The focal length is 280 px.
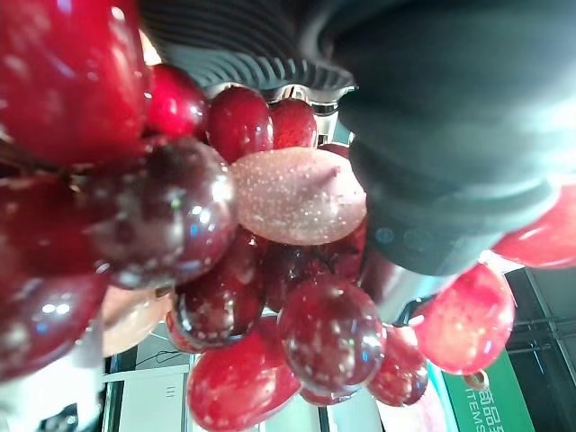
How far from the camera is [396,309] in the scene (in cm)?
7.7

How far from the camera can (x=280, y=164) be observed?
0.082 metres

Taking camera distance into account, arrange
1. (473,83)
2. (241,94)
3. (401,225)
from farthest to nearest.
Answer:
(241,94) > (401,225) > (473,83)

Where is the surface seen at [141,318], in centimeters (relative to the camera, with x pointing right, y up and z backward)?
(-4.3, -2.4, -8.0)

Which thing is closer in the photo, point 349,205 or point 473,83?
point 473,83

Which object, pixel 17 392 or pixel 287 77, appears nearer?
pixel 17 392

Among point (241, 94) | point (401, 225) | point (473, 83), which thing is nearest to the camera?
point (473, 83)

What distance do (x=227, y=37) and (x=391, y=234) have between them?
0.061m

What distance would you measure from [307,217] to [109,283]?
0.167 feet

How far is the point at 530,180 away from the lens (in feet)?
0.164

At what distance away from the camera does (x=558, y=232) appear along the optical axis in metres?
0.076

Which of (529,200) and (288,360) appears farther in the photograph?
(288,360)

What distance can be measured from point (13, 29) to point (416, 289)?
0.093m

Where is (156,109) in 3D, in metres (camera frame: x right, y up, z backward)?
(-0.036, 0.033, -0.074)

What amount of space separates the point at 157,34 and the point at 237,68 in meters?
0.021

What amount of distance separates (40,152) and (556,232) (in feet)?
0.395

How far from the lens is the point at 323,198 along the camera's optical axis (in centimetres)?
8.1

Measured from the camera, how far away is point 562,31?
3.5 cm

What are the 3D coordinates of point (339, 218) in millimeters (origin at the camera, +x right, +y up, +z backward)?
(13, 4, -82)

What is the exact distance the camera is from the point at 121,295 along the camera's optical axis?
0.076m

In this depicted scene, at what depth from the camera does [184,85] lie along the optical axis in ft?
0.254

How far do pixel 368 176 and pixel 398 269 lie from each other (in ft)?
0.081

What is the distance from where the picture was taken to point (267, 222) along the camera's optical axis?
83 mm
